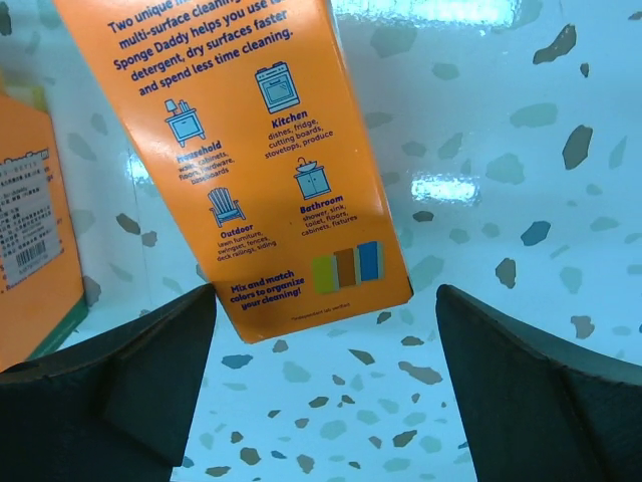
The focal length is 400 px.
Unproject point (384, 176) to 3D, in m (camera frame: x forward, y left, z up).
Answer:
(0.193, -0.027, 0.035)

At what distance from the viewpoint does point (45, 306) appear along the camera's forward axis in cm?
18.9

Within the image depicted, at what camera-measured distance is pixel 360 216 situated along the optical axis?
0.423 feet

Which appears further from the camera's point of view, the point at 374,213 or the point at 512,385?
the point at 374,213

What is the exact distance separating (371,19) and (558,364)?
0.492 feet

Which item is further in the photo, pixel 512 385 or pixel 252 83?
pixel 252 83

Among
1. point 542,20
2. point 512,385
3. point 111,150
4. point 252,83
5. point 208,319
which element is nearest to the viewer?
point 512,385

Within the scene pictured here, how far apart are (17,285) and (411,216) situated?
183mm

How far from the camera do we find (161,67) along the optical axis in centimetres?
11.1

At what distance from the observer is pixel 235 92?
0.113 metres

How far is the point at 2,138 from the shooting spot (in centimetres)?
15.5

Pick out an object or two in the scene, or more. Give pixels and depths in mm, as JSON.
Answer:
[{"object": "pack", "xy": [252, 151], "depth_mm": 120}]

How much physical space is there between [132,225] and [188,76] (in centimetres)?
11.9

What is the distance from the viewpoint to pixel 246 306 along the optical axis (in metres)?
0.145

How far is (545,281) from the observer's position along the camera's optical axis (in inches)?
8.56

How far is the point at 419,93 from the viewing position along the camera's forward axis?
0.579 ft

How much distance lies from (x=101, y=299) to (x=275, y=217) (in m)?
0.155

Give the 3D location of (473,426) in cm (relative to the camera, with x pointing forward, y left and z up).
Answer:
(11.2, -4.2, -5.1)
